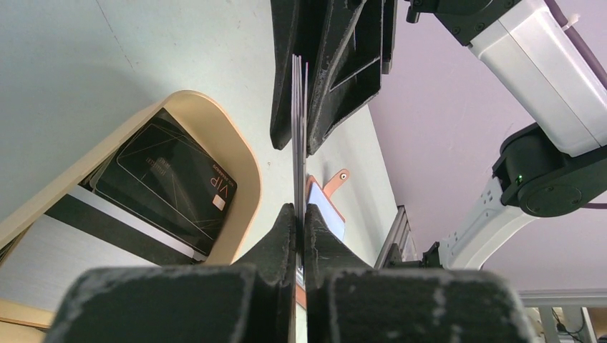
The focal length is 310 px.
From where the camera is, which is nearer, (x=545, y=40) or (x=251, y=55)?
(x=545, y=40)

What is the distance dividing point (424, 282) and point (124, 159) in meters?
0.184

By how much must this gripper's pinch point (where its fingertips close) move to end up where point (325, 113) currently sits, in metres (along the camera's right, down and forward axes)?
(0.013, -0.050, 0.018)

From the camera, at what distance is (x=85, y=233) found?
149mm

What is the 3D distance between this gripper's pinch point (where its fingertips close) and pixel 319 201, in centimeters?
26.1

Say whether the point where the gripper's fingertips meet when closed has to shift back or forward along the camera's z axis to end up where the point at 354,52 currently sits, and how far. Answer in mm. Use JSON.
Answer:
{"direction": "forward", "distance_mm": 39}

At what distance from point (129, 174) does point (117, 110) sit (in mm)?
53

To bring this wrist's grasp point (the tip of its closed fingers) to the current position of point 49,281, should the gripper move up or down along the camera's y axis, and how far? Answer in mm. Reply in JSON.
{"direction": "down", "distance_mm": 30}

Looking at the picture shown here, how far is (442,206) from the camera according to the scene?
33.14 inches

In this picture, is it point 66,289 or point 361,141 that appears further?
point 361,141

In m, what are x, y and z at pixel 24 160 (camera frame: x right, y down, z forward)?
(-0.139, -0.006, 0.151)

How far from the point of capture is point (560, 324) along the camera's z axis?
35.63 inches

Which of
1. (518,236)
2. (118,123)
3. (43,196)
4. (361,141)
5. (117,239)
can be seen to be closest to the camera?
(43,196)

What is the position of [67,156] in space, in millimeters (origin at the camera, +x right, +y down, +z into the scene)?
(-131, -9, 169)

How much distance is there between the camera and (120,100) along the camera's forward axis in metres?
0.203

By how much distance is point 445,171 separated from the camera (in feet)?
2.670

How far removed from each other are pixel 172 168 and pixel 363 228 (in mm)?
421

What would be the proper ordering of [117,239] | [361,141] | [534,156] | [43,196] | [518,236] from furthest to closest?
[518,236] → [361,141] → [534,156] → [117,239] → [43,196]

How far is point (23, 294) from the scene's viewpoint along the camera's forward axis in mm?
126

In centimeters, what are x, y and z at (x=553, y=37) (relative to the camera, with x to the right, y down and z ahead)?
(19.9, -10.9, 24.4)

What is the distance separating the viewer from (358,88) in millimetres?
200

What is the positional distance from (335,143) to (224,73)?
264 millimetres

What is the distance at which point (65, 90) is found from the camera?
0.574 feet

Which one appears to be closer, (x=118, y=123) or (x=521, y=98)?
(x=118, y=123)

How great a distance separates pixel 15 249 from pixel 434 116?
82.2 cm

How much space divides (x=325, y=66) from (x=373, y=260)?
0.479 meters

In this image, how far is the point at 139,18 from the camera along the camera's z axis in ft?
0.758
